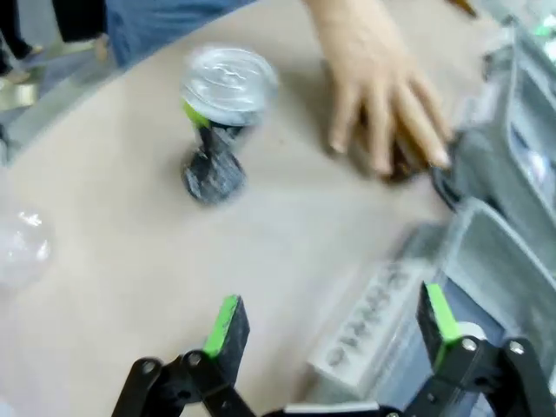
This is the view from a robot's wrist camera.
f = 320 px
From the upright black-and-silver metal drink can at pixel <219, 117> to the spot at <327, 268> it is 173 mm.
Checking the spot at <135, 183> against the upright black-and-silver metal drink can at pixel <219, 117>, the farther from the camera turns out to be the spot at <135, 183>.
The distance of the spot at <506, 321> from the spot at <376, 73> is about 320 mm.
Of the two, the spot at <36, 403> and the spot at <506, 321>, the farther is the spot at <506, 321>.
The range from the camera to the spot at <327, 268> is 279 mm.
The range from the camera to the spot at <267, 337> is 248 mm.
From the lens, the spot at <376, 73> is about 261 mm away.
